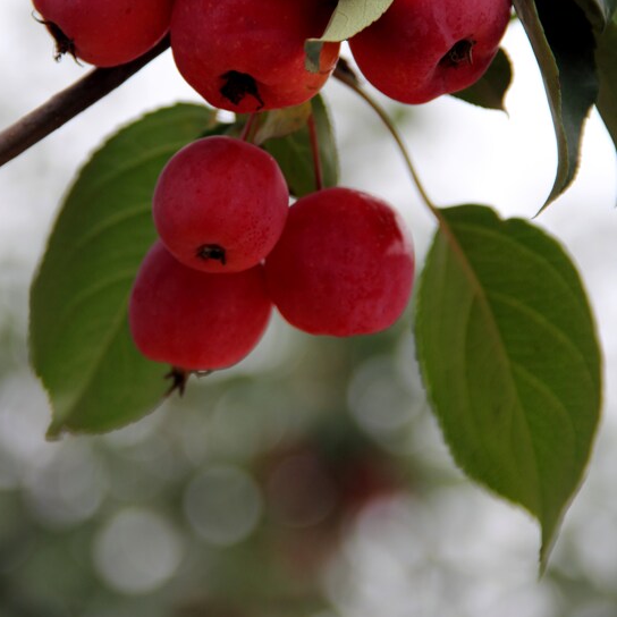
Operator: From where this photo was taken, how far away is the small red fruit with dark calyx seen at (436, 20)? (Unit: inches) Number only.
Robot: 9.2
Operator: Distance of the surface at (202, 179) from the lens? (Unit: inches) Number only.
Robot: 10.4
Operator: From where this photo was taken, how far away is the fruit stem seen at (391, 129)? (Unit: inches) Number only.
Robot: 12.8
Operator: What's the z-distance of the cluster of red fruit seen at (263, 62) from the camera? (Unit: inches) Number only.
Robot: 9.4
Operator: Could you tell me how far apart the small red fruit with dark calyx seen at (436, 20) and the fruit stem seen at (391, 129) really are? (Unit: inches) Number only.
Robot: 3.6
